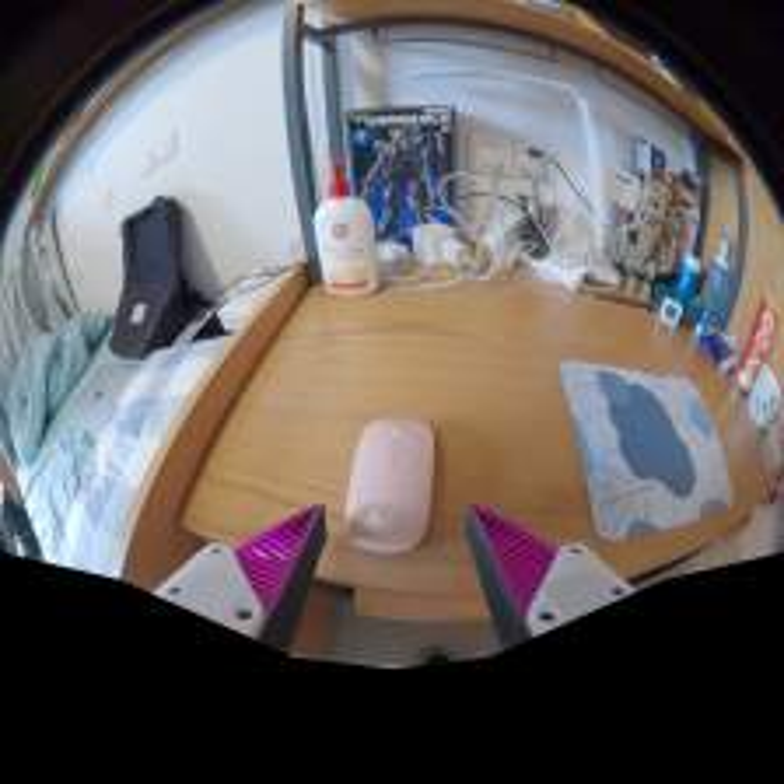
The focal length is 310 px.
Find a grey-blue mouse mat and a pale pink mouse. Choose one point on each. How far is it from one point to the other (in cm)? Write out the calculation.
Grey-blue mouse mat: at (649, 439), depth ≈ 23.3 cm
Pale pink mouse: at (390, 484), depth ≈ 21.0 cm
Offset in the image plane ≈ 27.4 cm
Depth offset = 23.3 - 21.0 = 2.3 cm
Straight-line distance = √(offset in the image plane² + depth offset²) = √(27.4² + 2.3²) = 27.5 cm
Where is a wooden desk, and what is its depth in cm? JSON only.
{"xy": [456, 369], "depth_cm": 32.3}
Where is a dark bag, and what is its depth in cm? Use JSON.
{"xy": [155, 274], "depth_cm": 62.7}
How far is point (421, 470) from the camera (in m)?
0.220
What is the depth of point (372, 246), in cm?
40.0
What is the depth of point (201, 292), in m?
0.787
